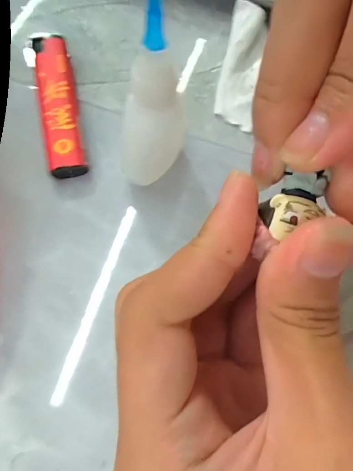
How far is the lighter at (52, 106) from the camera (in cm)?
17.9
